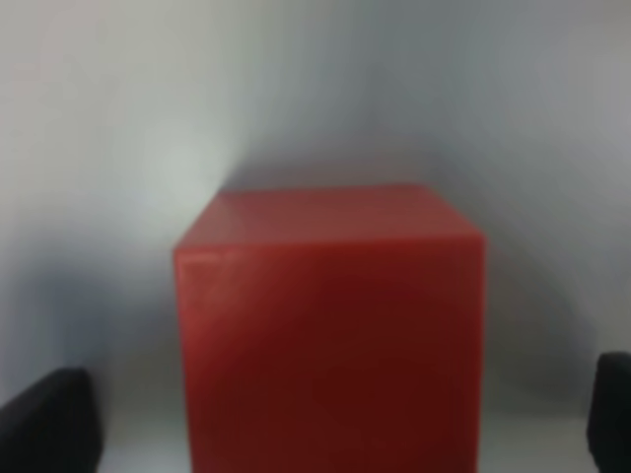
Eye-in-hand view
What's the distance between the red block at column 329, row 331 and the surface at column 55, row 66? Roughly 8.0 cm.
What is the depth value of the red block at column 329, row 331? Roughly 8.8 cm.
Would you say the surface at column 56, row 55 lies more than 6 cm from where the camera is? Yes.
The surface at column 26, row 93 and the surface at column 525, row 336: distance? Roughly 12.0 cm.
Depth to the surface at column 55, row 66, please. Roughly 12.1 cm.
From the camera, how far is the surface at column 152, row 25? Roughly 11.9 cm.
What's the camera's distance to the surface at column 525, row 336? Roughly 13.7 cm.
